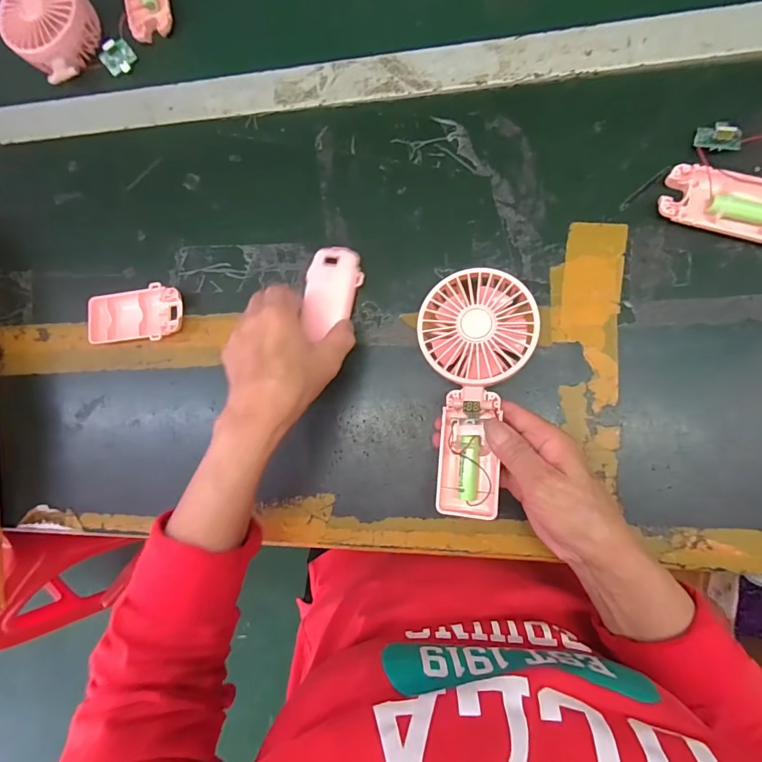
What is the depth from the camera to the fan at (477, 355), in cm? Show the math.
Opposite edges: (496, 269), (439, 513)
Real span across the line of sight ≈ 19.1 cm
Span in the image = sqrt((496 - 439)^2 + (513 - 269)^2) = 251 px
Focal length ≈ 430 px
Depth = focal length * real span / span in the image = 430 * 19.1 / 251 = 32.7 cm
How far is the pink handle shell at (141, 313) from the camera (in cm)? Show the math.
Opposite edges: (87, 316), (183, 310)
Real span across the line of sight ≈ 9.1 cm
Span in the image = sqrt((183 - 87)^2 + (316 - 310)^2) = 96 px
Depth = focal length * real span / span in the image = 430 * 9.1 / 96 = 40.8 cm
